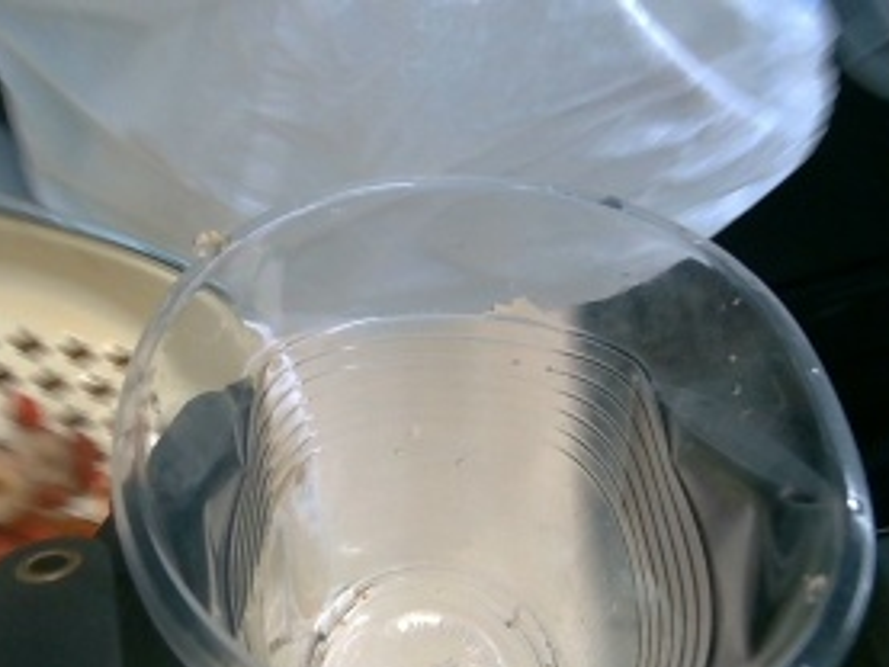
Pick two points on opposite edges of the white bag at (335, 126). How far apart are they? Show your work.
Real span ≈ 25.3 cm
Edge pixels: (14, 126), (823, 126)
Span in pixels = 823 − 14 = 809 px
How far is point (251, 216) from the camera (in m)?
0.19
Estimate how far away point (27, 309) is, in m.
0.18
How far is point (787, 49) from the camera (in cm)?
23.6
